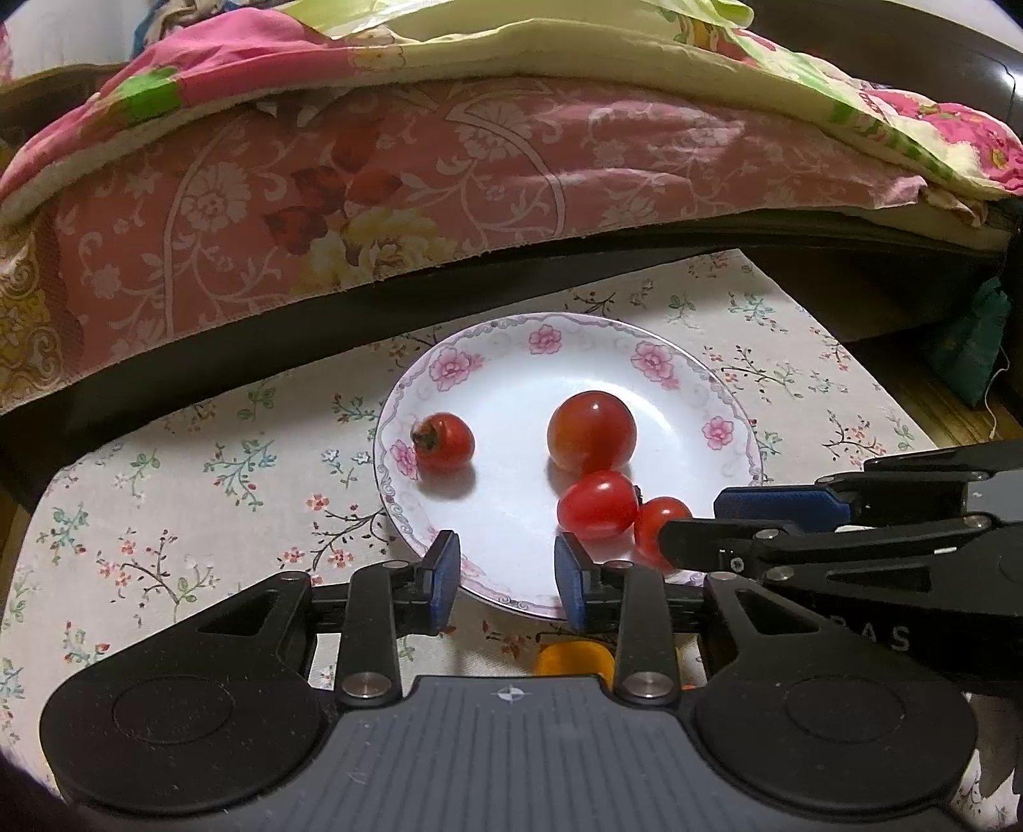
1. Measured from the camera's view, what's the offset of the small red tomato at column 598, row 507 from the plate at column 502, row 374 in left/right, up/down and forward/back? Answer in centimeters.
4.1 centimeters to the right, 6.5 centimeters down, 7.7 centimeters back
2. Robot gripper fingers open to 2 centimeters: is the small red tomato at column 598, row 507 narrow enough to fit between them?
no
